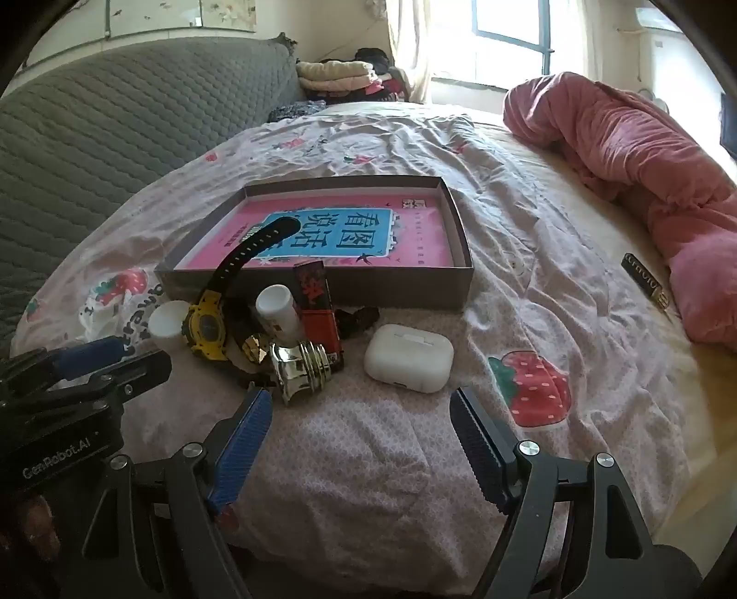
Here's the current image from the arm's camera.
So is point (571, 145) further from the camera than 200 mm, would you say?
Yes.

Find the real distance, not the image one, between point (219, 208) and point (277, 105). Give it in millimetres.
1328 mm.

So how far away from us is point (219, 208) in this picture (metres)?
0.339 m.

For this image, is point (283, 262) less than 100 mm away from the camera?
No.

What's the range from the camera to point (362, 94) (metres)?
1.459 m.

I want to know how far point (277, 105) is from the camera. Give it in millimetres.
1180 mm.

